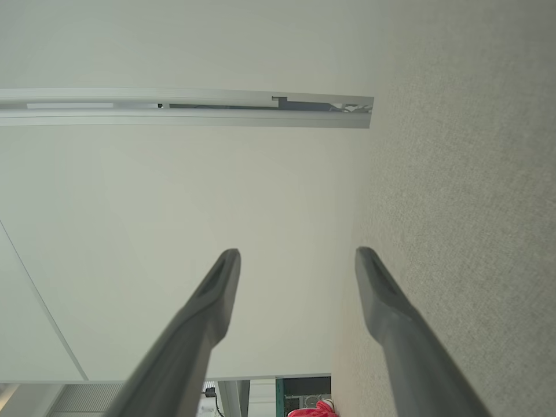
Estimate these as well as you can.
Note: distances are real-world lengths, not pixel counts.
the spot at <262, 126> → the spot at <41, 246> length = 70.3 centimetres
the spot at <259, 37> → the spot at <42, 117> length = 49.9 centimetres
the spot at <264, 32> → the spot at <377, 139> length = 41.2 centimetres
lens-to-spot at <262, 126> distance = 69.8 centimetres
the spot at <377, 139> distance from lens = 34.6 centimetres
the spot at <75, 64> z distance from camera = 62.6 centimetres
